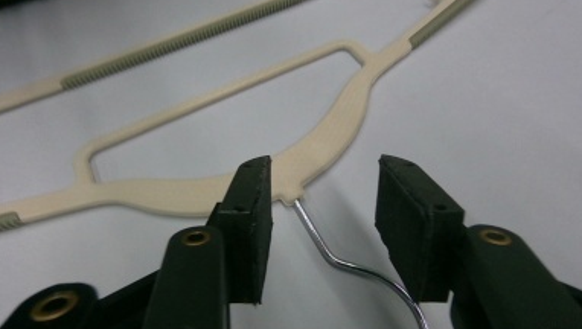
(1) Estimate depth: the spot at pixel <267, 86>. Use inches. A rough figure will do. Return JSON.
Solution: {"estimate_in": 7}
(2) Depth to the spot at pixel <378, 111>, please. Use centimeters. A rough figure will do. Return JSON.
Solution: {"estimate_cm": 16}
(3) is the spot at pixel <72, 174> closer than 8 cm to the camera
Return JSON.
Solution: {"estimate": false}
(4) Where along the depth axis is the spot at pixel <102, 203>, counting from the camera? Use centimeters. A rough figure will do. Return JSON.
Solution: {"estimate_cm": 14}
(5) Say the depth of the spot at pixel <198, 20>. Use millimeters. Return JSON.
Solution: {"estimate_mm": 205}
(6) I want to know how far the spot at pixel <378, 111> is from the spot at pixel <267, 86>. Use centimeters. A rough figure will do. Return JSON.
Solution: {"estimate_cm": 6}
